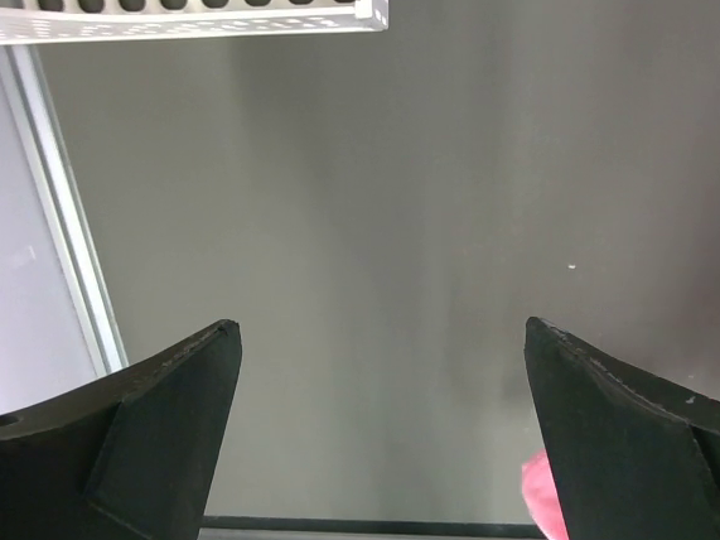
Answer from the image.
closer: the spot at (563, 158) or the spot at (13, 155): The spot at (563, 158)
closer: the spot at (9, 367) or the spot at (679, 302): The spot at (679, 302)
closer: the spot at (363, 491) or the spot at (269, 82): The spot at (269, 82)
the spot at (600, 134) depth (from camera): 0.273 m
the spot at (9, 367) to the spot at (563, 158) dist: 0.400 m
